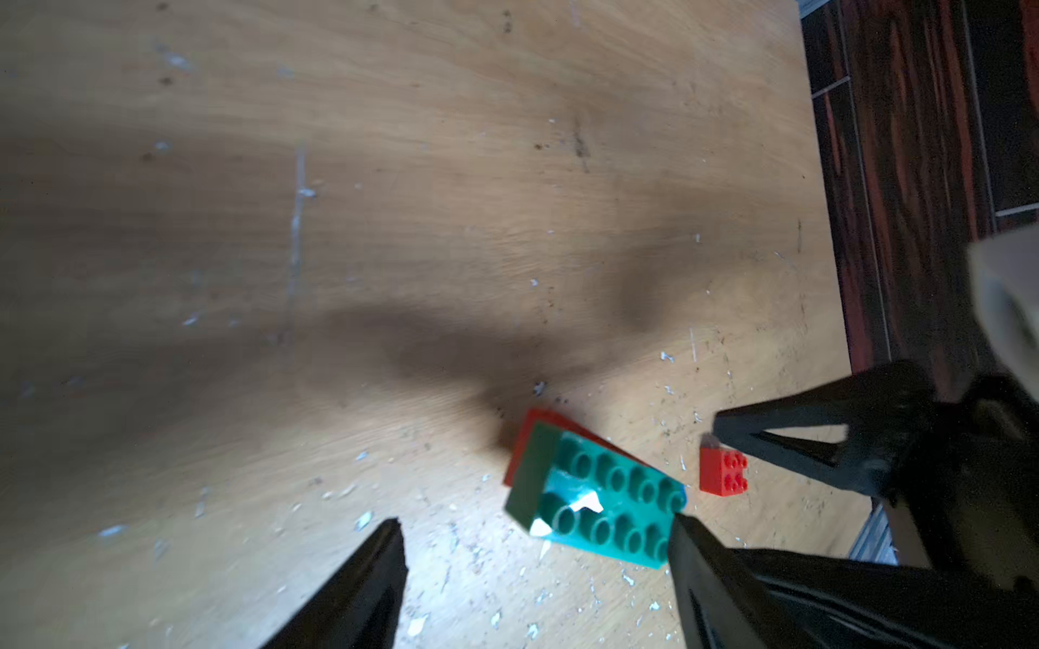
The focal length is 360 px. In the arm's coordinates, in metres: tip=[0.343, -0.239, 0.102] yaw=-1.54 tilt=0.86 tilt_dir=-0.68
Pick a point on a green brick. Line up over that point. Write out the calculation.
Green brick: pixel (568, 467)
Where the gripper would land: (412, 470)
Gap right in the image ~ 0.031 m
Gap up in the image ~ 0.009 m
Image right, in the arm's axes = (cos(yaw), sin(yaw)) = (cos(-1.54), sin(-1.54)) = (0.031, -1.000)
Image up, in the arm's axes = (-sin(yaw), cos(yaw)) = (1.000, 0.031)
Move = gap right * image right + gap up * image up = 0.031 * (0.031, -1.000) + 0.009 * (1.000, 0.031) = (0.010, -0.031) m
New position = tip + move = (0.343, -0.239) + (0.010, -0.031) = (0.353, -0.270) m
Distance to move = sqrt(0.010**2 + (-0.031)**2) = 0.033 m
Lined up before the move (within 0.02 m)? 0.033 >= 0.02, so no
